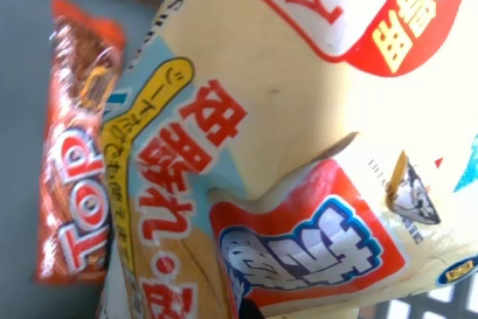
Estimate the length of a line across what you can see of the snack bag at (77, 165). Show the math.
Physical size ≈ 16.5 cm
Edges: (70, 281), (88, 16)
Size in the image = sqrt((88 - 70)^2 + (281 - 16)^2) = 266 px
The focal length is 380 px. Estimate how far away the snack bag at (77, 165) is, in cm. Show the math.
Distance from the camera = focal length * physical size / size in the image = 380 * 16.5 / 266 = 23.6 cm
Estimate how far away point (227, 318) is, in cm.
6.2
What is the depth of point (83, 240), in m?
0.24
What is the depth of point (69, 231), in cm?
23.9
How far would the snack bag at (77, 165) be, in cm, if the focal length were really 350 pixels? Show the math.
Distance from the camera = focal length * physical size / size in the image = 350 * 16.5 / 266 = 21.7 cm
